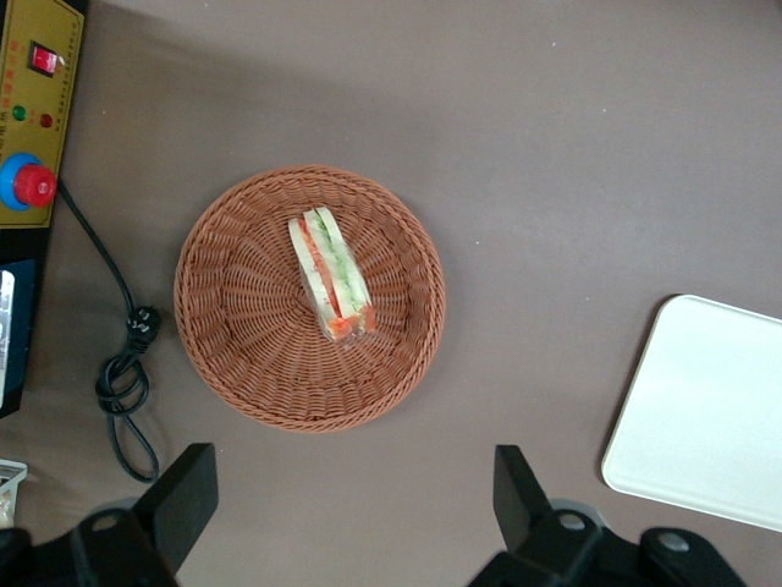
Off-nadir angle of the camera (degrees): 8 degrees
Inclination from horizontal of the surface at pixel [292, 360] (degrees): 2 degrees
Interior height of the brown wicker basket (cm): 4 cm
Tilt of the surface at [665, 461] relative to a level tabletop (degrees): 1 degree
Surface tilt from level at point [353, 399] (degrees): 56 degrees
